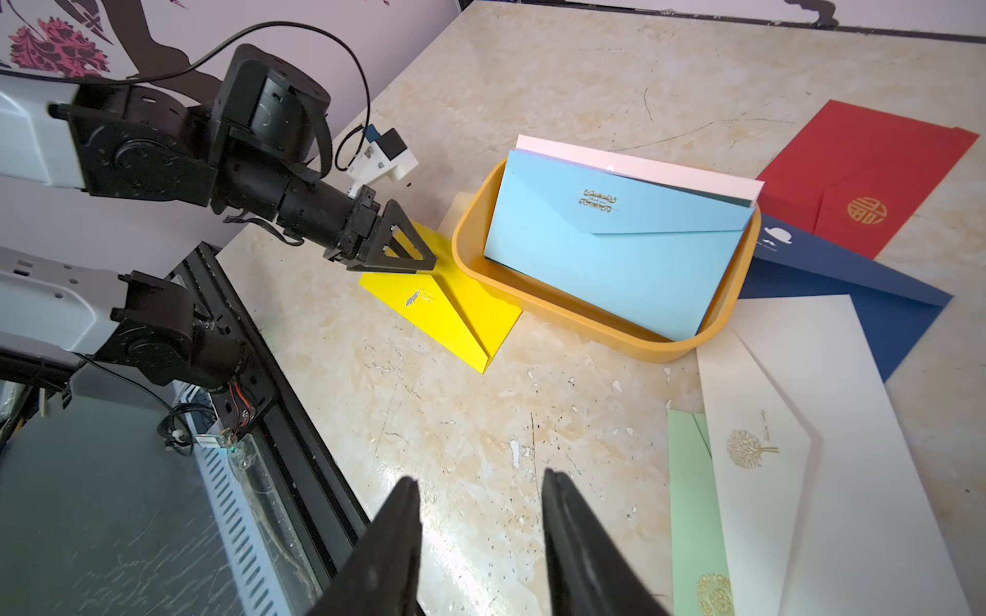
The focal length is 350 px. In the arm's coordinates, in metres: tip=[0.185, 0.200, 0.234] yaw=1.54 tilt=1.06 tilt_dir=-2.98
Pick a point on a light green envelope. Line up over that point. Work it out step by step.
Light green envelope: pixel (688, 507)
Where the gripper would land: (572, 517)
Error right in the image ≈ 0.085 m
Error up in the image ≈ 0.006 m
Image right, in the arm's axes = (cos(yaw), sin(yaw)) = (cos(1.54), sin(1.54)) = (0.031, 1.000)
Image up, in the arm's axes = (-sin(yaw), cos(yaw)) = (-1.000, 0.031)
Move = error right · image right + error up · image up = 0.085 · (0.031, 1.000) + 0.006 · (-1.000, 0.031) = (-0.003, 0.085) m
New position = tip + move = (0.185, 0.200) + (-0.003, 0.085) = (0.182, 0.285) m
Distance to move = √((-0.003)² + 0.085²) = 0.085 m
Lined up already (within 0.02 m)? 0.085 ≥ 0.02, so no
